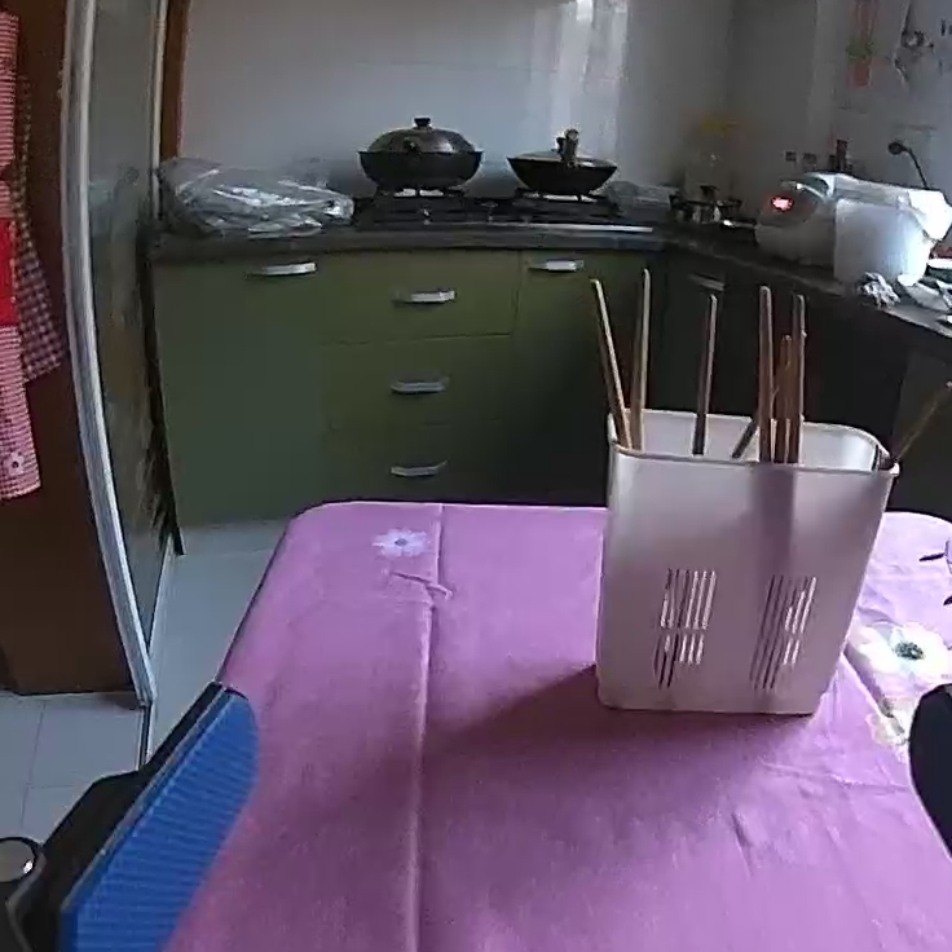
Prompt: Camera-to-white slotted utensil holder range? A rough figure will do. Tell me briefly.
Response: About 16 inches.

Prompt: Determine whether the white slotted utensil holder is wider than 4 inches. True or false?
Response: true

Prompt: Where along the depth axis is the pink flowered tablecloth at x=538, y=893, counting from the camera? A rough figure will do. Tell me briefly.
Response: Depth: 13 inches.

